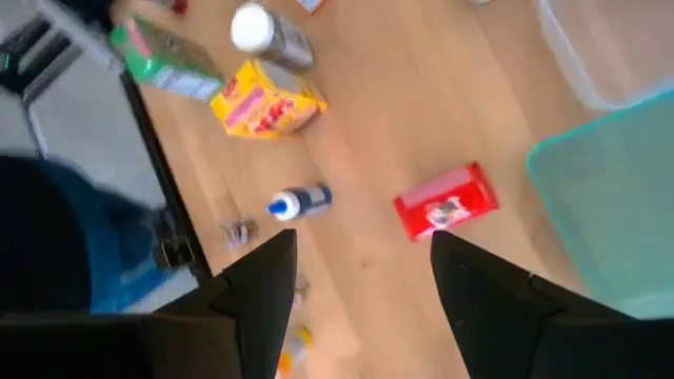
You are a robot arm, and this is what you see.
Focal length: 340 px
Input: Question for the scene: gripper goes 30 centimetres ahead in its facing direction — is the box @ (268,103) still beyond it?
Output: No.
Input: in gripper frame, up/down to the box @ (268,103)? (in cm) Positive means up.
Output: 1.4
Input: how far is the blue-capped bottle away from the gripper tips
(in cm)
Output: 26.2
Input: Looking at the gripper, is the box @ (268,103) off to its left or its right?
Output: left
